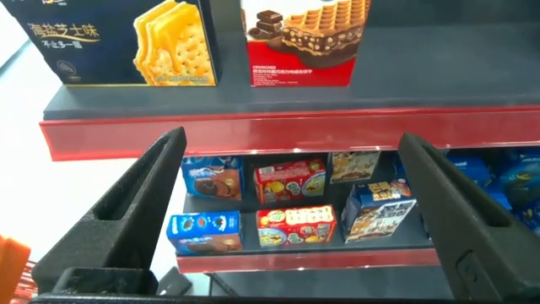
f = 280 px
does point [252, 217] sit closer to the lens than the cracker box at [126, 42] does
(yes/no) no
Estimate the true distance between the shelf at [439, 63] and the cracker box at [126, 42]. Roughly is fine. Reply in plain English. It comes to 0.31 m.
Of the two, point [391, 163] and the shelf at [439, 63], which one is farther back? Reply in plain English. point [391, 163]
I'd like the distance from the camera to point [399, 241]. Roughly is fine. Reply in plain English. About 0.56 m.
Work out how far the wafer box at [304, 42] is from the camera's viewpoint. Roughly is fine. Reply in plain English. The depth is 0.23 m.
